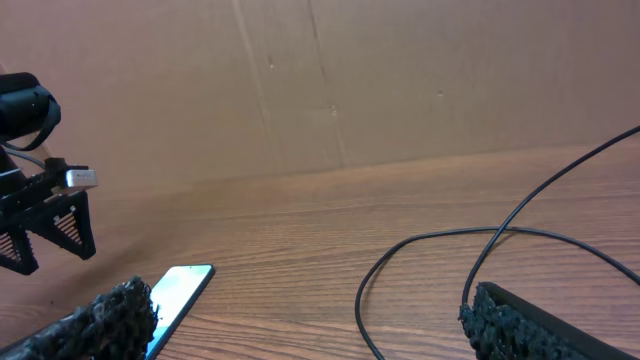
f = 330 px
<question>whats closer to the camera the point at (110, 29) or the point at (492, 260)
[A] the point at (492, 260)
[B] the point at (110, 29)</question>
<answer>[A]</answer>
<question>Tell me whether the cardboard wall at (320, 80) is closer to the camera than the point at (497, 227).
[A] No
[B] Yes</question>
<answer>[A]</answer>
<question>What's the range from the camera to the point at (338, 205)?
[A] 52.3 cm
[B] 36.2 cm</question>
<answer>[A]</answer>
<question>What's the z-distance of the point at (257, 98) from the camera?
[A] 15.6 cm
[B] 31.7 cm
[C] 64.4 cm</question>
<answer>[C]</answer>
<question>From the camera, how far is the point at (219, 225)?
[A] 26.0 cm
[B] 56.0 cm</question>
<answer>[B]</answer>
